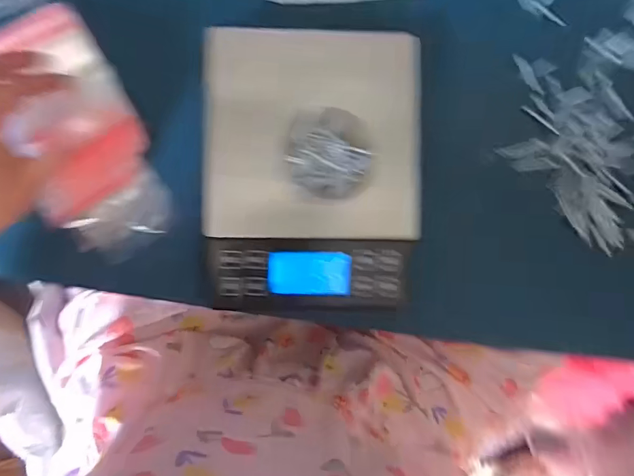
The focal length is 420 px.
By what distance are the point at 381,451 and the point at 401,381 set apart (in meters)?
0.081

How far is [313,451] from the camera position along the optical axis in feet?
1.006

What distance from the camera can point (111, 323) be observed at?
40.4 centimetres

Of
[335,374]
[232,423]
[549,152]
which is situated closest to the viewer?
[232,423]

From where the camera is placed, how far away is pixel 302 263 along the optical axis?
0.335 meters

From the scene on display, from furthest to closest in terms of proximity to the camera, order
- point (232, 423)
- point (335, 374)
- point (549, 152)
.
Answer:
1. point (335, 374)
2. point (549, 152)
3. point (232, 423)

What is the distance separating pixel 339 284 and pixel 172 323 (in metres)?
0.185

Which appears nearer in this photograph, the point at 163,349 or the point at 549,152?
the point at 549,152

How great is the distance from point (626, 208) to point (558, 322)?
159 millimetres

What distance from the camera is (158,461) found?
9.89 inches

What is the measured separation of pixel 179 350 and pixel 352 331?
0.594ft

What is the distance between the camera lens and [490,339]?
1.781ft

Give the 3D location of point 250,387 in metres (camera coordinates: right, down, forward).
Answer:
(-0.056, 0.121, 0.354)

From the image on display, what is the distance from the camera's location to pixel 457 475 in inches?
16.36

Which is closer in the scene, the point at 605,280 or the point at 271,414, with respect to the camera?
the point at 271,414

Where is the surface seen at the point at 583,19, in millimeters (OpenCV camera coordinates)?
(230, -191, 367)

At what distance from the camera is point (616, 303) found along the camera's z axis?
43.5 cm

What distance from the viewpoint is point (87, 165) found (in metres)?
0.295

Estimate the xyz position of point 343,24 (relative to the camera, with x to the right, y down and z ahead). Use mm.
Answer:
(22, -192, 369)

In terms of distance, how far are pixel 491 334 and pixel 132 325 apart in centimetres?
41.5

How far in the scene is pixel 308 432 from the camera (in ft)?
1.058

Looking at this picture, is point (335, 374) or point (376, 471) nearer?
point (376, 471)

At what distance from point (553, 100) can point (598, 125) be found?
4.4 centimetres
